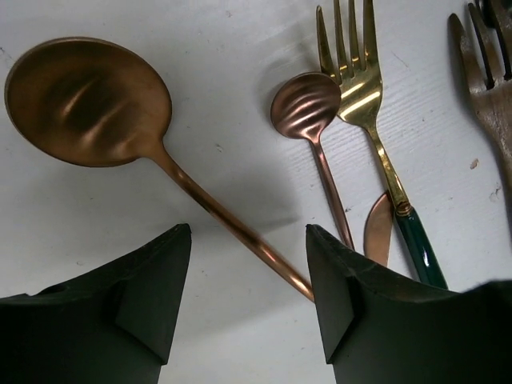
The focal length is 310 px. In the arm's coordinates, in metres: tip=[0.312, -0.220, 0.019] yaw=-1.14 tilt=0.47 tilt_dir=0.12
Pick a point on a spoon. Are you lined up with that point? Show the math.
Spoon: at (86, 100)
Going straight down, the gripper lands at: (244, 224)
Offset right in the image: about -0.053 m
Offset up in the image: about 0.064 m
Image right, in the arm's axes = (cos(yaw), sin(yaw)) = (cos(-1.14), sin(-1.14)) = (0.418, -0.909)
Image up, in the arm's axes = (-sin(yaw), cos(yaw)) = (0.909, 0.418)
Move = offset right * image right + offset up * image up = -0.053 * (0.418, -0.909) + 0.064 * (0.909, 0.418) = (0.036, 0.075) m
Goal = tip + move = (0.312, -0.220) + (0.036, 0.075) = (0.348, -0.145) m
Distance to move = sqrt(0.036^2 + 0.075^2) = 0.083 m
Lined up (within 0.02 m)? 0.083 >= 0.02, so no
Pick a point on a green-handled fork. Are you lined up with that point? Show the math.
Green-handled fork: at (358, 76)
Going straight down, the gripper lands at: (244, 224)
Offset right in the image: about 0.048 m
Offset up in the image: about 0.068 m
Image right, in the arm's axes = (cos(yaw), sin(yaw)) = (cos(-1.14), sin(-1.14)) = (0.418, -0.909)
Image up, in the arm's axes = (-sin(yaw), cos(yaw)) = (0.909, 0.418)
Move = offset right * image right + offset up * image up = 0.048 * (0.418, -0.909) + 0.068 * (0.909, 0.418) = (0.082, -0.015) m
Goal = tip + move = (0.312, -0.220) + (0.082, -0.015) = (0.394, -0.235) m
Distance to move = sqrt(0.082^2 + (-0.015)^2) = 0.083 m
Lined up (within 0.02 m)? 0.083 >= 0.02, so no
